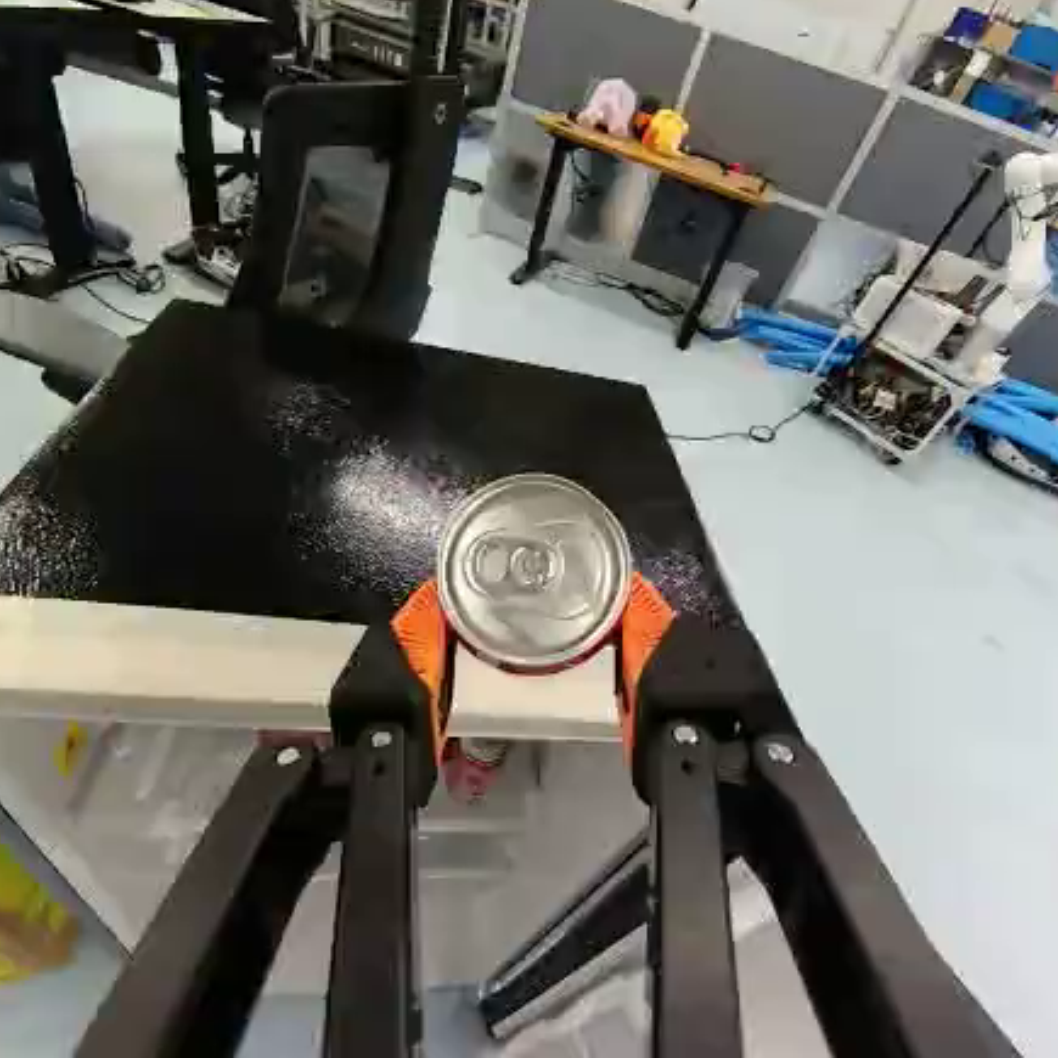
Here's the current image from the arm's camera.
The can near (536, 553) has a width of 0.059 m.
